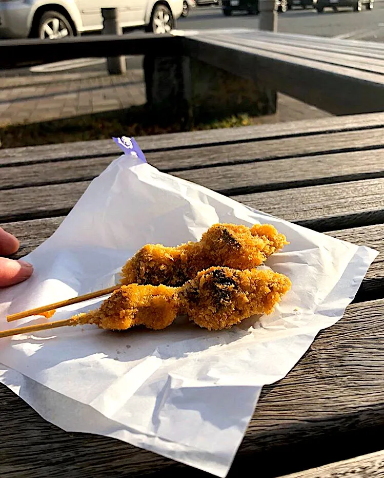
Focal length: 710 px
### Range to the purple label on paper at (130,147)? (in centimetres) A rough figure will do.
The camera is 45 cm from the purple label on paper at (130,147).

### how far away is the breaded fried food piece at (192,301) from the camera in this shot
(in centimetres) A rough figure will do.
35 cm from the camera.

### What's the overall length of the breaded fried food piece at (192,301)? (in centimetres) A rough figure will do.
Estimated 11 cm.

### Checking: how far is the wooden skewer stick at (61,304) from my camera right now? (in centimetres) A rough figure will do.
That's 36 cm.

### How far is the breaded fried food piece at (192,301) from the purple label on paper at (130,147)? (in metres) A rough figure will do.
Somewhere around 0.14 m.

